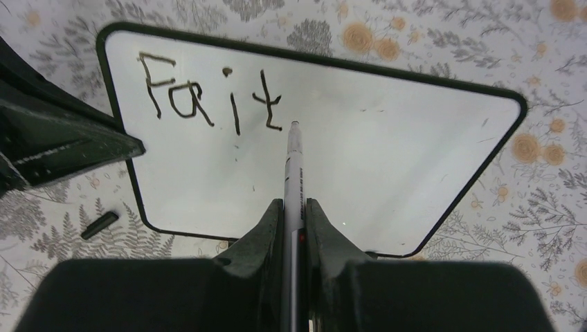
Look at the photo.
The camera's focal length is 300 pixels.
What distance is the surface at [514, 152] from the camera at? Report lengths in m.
0.387 metres
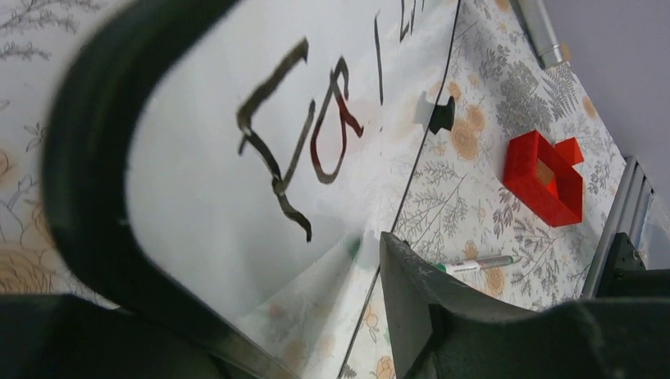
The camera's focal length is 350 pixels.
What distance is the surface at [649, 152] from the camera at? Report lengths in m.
0.613 metres
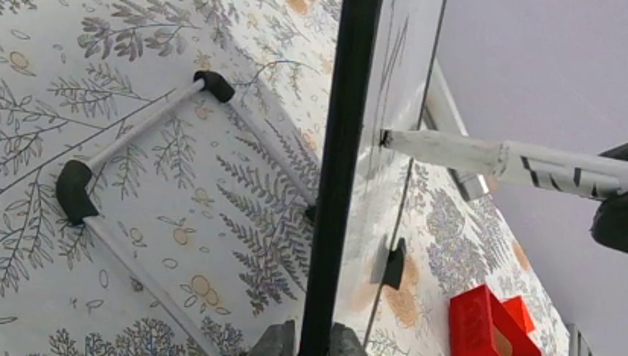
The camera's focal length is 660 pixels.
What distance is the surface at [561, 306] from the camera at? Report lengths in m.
0.820 metres
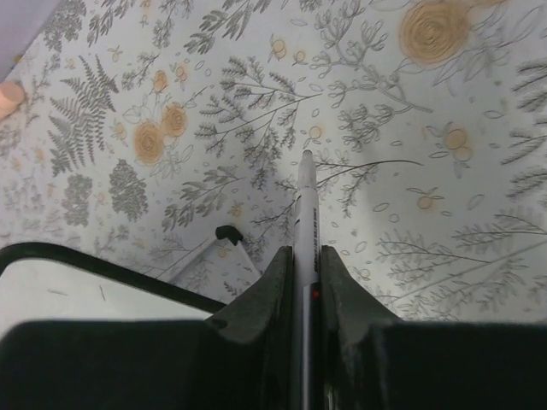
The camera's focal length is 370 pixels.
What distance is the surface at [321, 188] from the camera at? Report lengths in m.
0.264 metres
